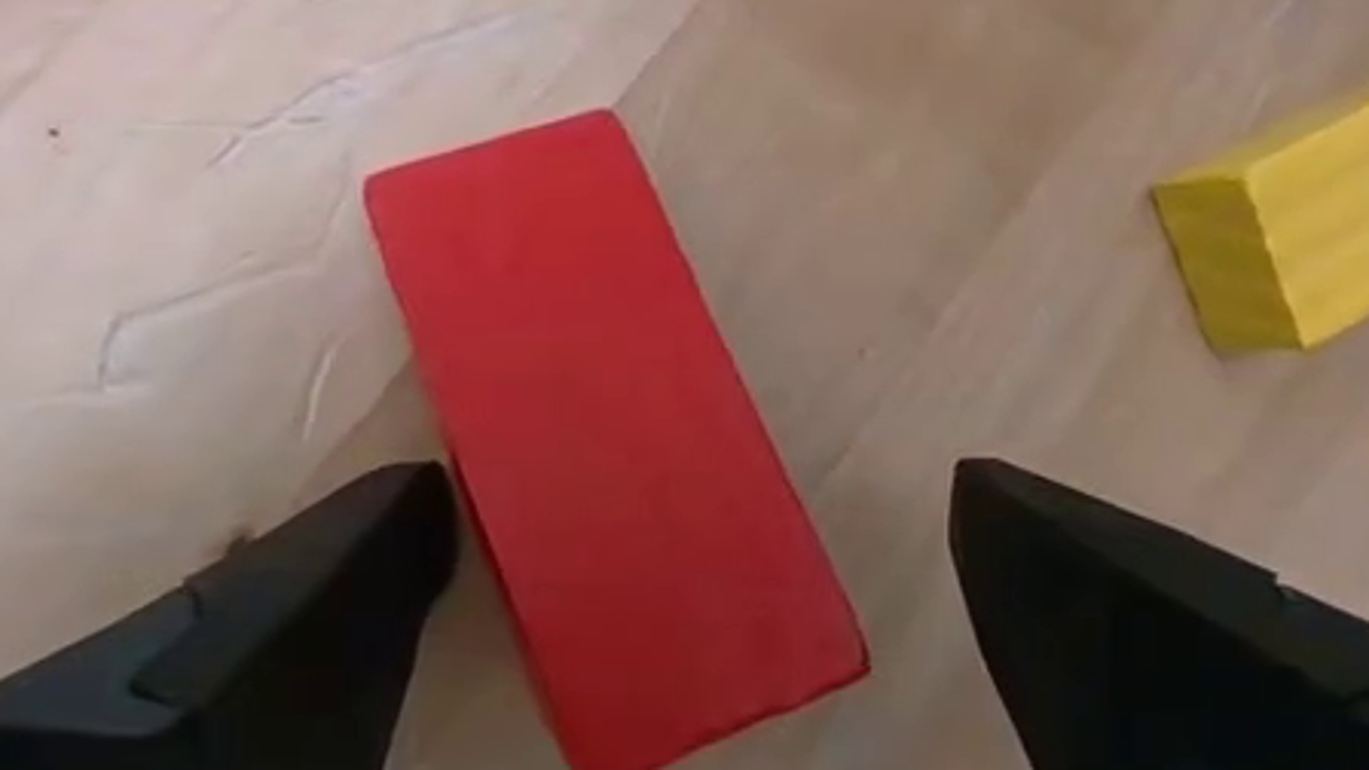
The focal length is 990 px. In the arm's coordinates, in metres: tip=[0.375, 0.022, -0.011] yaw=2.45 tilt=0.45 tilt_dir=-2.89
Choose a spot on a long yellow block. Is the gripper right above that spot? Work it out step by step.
Long yellow block: pixel (1355, 203)
Spot straight below the gripper: (677, 520)
Error right in the picture: about 0.071 m
Error up in the picture: about 0.035 m
Picture right, in the arm's axes = (cos(yaw), sin(yaw)) = (cos(2.45), sin(2.45)) = (-0.770, 0.638)
Picture up, in the arm's axes = (-sin(yaw), cos(yaw)) = (-0.638, -0.770)
Move = error right * picture right + error up * picture up = 0.071 * (-0.770, 0.638) + 0.035 * (-0.638, -0.770) = (-0.077, 0.018) m
New position = tip + move = (0.375, 0.022) + (-0.077, 0.018) = (0.298, 0.040) m
Length of the move = sqrt((-0.077)^2 + 0.018^2) = 0.079 m
Lined up (within 0.02 m)? 0.079 >= 0.02, so no
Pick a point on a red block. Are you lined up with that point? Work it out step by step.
Red block: pixel (676, 597)
Spot straight below the gripper: (677, 520)
Error right in the picture: about -0.010 m
Error up in the picture: about -0.002 m
Picture right, in the arm's axes = (cos(yaw), sin(yaw)) = (cos(2.45), sin(2.45)) = (-0.770, 0.638)
Picture up, in the arm's axes = (-sin(yaw), cos(yaw)) = (-0.638, -0.770)
Move = error right * picture right + error up * picture up = -0.010 * (-0.770, 0.638) + (-0.002) * (-0.638, -0.770) = (0.009, -0.005) m
New position = tip + move = (0.375, 0.022) + (0.009, -0.005) = (0.384, 0.017) m
Length of the move = sqrt(0.009^2 + (-0.005)^2) = 0.010 m
Lined up (within 0.02 m)? 0.010 < 0.02, so yes
